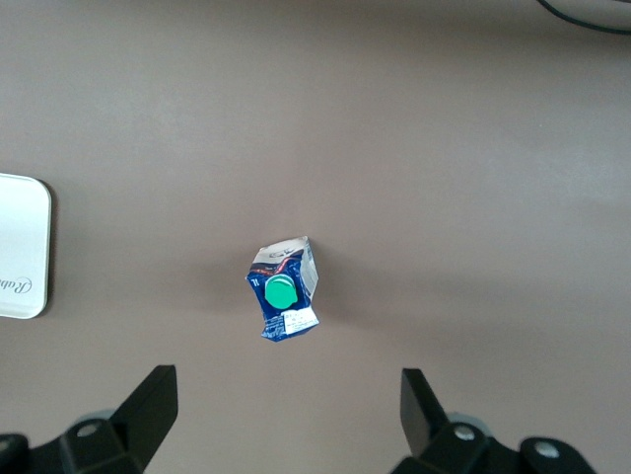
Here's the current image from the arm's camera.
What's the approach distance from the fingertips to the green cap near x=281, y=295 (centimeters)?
22.4 cm along the approach axis.
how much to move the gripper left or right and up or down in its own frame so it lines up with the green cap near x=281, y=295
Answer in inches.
You'd move 1.0 in to the left and 1.0 in down.
